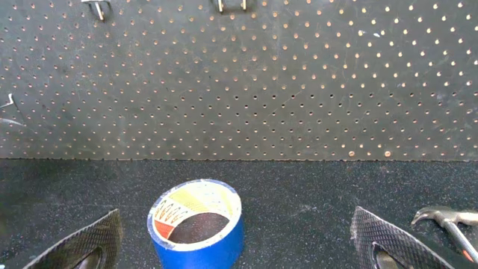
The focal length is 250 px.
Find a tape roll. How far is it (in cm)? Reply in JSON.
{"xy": [195, 216], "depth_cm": 29.7}
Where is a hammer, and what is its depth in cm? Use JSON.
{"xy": [445, 216], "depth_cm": 26.2}
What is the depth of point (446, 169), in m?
0.34
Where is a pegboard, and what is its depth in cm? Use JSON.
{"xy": [301, 79], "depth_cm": 31.8}
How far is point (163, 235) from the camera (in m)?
0.26
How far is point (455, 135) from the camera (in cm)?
33.3
